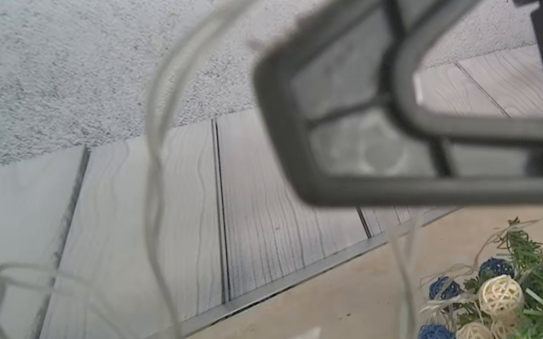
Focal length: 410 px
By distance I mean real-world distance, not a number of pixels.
Query: How distant is the point at [175, 132] from the point at [240, 284]? Roughly is fine. Reply in plain English.
Result: Looks like 19 centimetres.
Query: How distant is the point at [172, 5] from the point at [128, 174]? Roughly is fine. Reply in plain English.
Result: Looks like 18 centimetres.
Query: How distant is the point at [202, 229] from the point at [109, 80]? Roughly is fine. Reply in plain English.
Result: Looks like 19 centimetres.
Query: which one is more distant the point at [109, 80] or the point at [431, 325]
Reply in plain English.
Result: The farther one is the point at [109, 80].
